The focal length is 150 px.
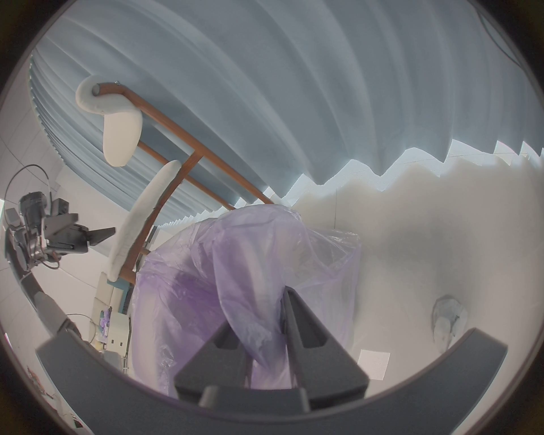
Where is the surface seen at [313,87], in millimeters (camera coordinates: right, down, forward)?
(102, -317, 280)

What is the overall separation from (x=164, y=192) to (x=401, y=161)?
0.667 meters

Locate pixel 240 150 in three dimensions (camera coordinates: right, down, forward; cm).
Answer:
(-9.9, -20.8, 42.9)

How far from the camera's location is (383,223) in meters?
0.320

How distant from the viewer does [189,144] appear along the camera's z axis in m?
0.333

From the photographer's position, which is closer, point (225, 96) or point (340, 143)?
point (225, 96)

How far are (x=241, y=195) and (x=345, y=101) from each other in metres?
0.555

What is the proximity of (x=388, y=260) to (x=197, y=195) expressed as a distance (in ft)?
3.117

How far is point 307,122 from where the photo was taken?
13.21 inches

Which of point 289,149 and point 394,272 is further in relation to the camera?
point 289,149

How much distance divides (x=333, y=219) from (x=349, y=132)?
0.264 metres

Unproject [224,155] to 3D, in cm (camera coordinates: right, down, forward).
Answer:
(-19.1, -24.9, 55.3)

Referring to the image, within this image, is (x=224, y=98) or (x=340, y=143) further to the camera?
(x=340, y=143)

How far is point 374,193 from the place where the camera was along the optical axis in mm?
369

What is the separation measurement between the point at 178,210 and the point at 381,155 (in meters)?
1.485

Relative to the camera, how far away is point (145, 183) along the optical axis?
77.5 cm

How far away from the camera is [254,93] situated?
27.1cm

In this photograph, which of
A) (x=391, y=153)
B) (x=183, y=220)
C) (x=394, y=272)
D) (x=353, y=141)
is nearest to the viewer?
(x=394, y=272)

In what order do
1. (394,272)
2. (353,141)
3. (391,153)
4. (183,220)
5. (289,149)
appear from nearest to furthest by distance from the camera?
1. (394,272)
2. (391,153)
3. (353,141)
4. (289,149)
5. (183,220)

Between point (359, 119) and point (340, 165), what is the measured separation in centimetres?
17.9

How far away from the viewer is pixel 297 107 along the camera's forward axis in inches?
12.04

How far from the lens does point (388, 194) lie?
0.340 meters

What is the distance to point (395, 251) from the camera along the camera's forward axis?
276 mm
